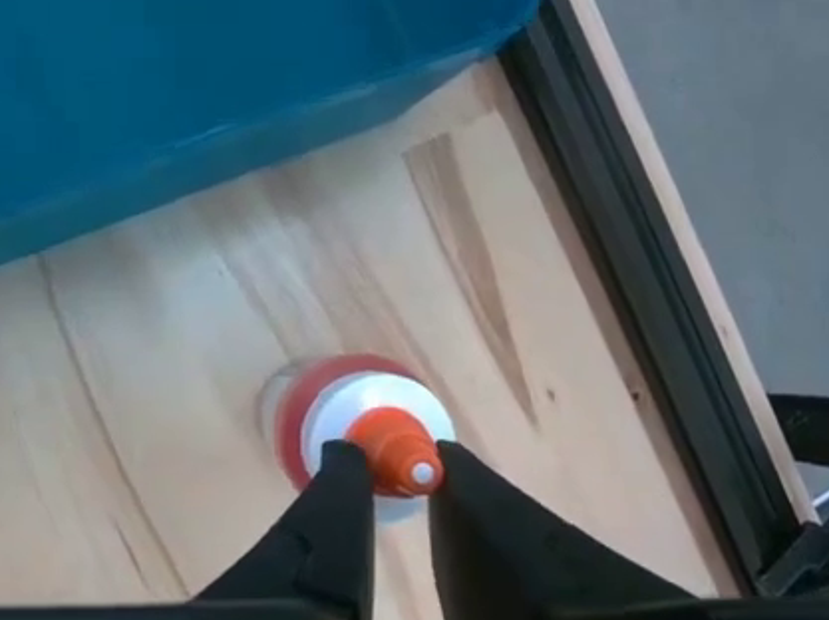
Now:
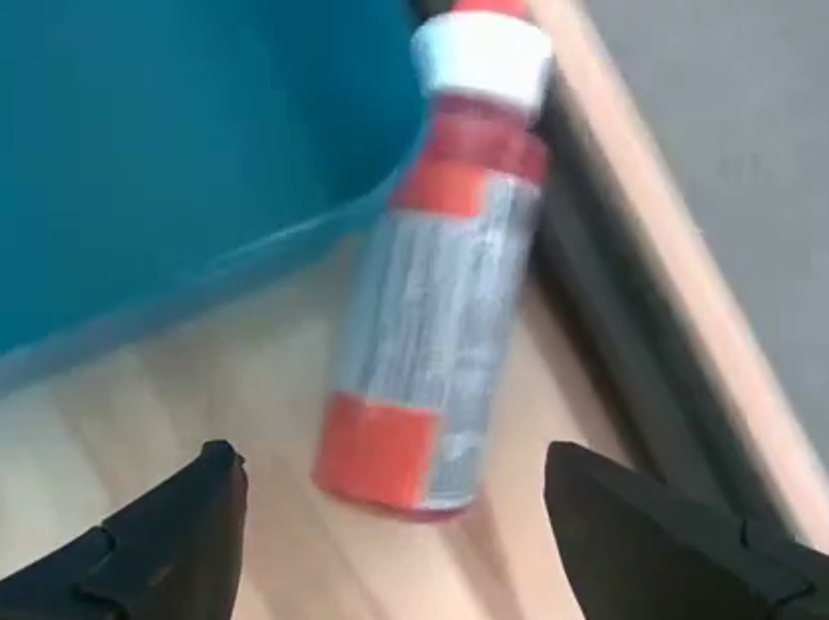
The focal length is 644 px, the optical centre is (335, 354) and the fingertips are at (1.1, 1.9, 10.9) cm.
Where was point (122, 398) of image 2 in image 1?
[249, 211]
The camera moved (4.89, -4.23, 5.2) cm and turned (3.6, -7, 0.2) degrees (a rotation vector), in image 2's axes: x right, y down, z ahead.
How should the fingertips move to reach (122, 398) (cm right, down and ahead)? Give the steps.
Match in image 1: (249, 211)
Lens distortion: small
Without the rotation = (249, 211) rotated by (-3.6, 7, -0.2) degrees = (328, 254)
Disparity in x = 328 - 122 = 206 px
Pixels from centre = 328 - 335 = -7 px
Depth = (focal length · move right - pixels from centre · move ahead) / disparity = (644 · 4.89 - (-7) · 5.2) / 206 = (3149.16 - (-36.4)) / 206 = 3185.56 / 206 = 15.5 cm
Right of the camera = (x - centre x) · depth / focal length = (122 - 335) · 15.5 / 644 = -5.1 cm
Down from the camera = (y - centre y) · depth / focal length = (398 - 354) · 15.5 / 644 = 1.1 cm
From the fingertips = (right, down, depth) - fingertips = (-5.1, 1.1, 15.5) - (1.1, 1.9, 10.9) = (-6.2, -0.8, 4.6) cm
If I closed now, would that point be between the fingertips? no
